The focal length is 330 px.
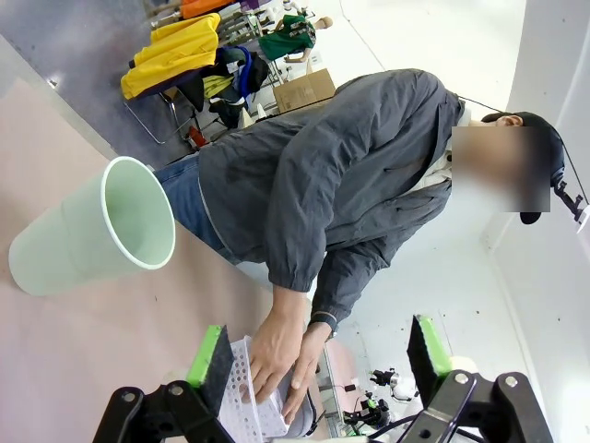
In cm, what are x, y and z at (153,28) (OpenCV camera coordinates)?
(-121.6, -171.3, 216.3)

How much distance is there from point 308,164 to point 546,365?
124.12 inches

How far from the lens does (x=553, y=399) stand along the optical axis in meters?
2.171

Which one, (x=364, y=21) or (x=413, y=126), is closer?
(x=413, y=126)

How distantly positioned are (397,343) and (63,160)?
11.191 feet

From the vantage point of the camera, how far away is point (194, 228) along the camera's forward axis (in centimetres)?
74.0

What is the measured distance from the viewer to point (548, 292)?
2.217 meters

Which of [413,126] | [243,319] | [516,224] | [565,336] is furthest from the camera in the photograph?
[516,224]

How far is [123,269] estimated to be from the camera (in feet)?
0.690

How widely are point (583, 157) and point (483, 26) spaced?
89.94 inches

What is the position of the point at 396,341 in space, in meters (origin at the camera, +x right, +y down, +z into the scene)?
(0.990, 1.087, 3.260)

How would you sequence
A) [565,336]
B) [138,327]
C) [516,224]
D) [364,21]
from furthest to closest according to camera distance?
[364,21], [516,224], [565,336], [138,327]

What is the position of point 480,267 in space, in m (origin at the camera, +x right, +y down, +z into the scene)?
(1.973, 0.327, 3.306)

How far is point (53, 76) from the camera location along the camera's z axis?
118.3 cm

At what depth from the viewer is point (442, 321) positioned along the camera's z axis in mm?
3195

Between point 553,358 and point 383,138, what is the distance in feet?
9.423

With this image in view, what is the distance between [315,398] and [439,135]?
88.3cm

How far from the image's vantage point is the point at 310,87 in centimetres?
238.8

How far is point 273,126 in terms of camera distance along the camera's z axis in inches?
26.64

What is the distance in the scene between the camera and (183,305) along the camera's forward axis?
20.30 inches

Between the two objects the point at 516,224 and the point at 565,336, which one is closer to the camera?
the point at 565,336

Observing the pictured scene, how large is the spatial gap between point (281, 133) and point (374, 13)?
3.548 m

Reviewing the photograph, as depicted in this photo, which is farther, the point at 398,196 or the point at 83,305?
the point at 398,196
